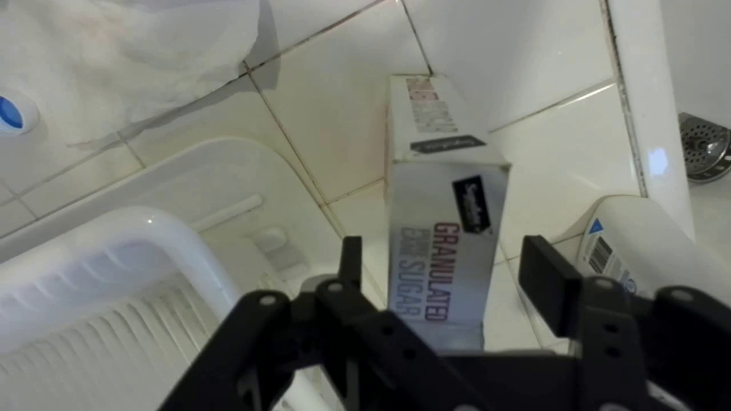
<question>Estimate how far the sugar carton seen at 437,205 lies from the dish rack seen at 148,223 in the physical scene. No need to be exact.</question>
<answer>5 in</answer>
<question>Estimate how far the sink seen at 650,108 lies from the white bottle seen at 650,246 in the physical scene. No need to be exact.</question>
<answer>4 in</answer>
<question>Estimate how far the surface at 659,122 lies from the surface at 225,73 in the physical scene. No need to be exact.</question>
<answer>12 in</answer>
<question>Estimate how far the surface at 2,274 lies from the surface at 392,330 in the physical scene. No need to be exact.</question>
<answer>9 in</answer>
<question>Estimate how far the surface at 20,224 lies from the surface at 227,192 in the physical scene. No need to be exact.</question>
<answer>8 in</answer>
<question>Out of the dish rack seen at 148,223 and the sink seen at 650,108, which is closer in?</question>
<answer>the dish rack</answer>
